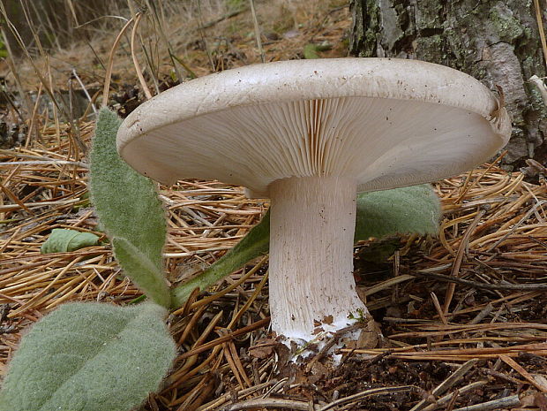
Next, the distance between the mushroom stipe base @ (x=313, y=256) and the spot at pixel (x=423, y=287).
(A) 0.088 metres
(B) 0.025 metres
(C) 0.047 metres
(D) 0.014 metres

C

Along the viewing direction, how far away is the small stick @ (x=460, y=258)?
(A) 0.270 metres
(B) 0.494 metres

A

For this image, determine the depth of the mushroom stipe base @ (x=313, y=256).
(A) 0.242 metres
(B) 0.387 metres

A

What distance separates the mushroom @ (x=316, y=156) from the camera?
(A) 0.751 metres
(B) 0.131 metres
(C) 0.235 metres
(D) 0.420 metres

C

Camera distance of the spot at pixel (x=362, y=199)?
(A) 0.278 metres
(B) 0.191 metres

A

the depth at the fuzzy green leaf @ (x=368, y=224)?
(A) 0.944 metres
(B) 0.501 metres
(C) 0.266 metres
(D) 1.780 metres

C

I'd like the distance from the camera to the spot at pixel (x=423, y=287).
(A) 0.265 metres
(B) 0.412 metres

A

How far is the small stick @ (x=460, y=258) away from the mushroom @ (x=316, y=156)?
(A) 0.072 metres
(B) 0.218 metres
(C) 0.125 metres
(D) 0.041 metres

A

